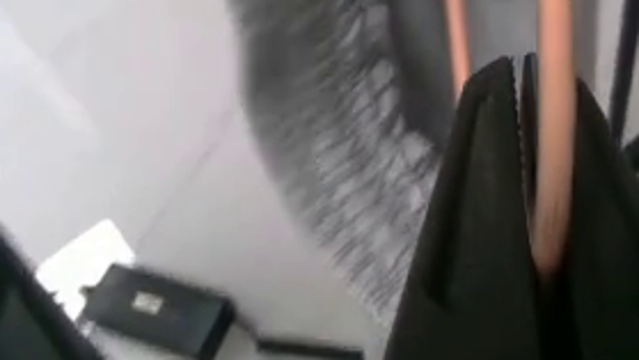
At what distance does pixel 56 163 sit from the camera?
1.355 m

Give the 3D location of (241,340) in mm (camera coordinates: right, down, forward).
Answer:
(-106, 230, 1144)

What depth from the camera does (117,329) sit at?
1.161 m

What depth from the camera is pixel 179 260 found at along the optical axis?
48.22 inches

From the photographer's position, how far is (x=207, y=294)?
114.6cm

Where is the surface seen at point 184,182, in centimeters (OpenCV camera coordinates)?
(-21.6, -0.1, 128.9)

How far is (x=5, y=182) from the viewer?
1.356 metres

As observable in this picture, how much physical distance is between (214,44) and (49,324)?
106.1 cm

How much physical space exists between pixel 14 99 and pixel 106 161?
242 mm

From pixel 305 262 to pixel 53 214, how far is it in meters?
0.432

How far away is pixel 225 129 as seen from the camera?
1.327 meters

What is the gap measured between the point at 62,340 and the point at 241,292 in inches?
30.65

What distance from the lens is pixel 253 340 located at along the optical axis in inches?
44.87

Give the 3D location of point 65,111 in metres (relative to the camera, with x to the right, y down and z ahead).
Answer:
(-0.443, -0.128, 1.407)

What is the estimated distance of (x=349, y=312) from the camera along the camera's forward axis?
1133 millimetres

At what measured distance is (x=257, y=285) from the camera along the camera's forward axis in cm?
117.8
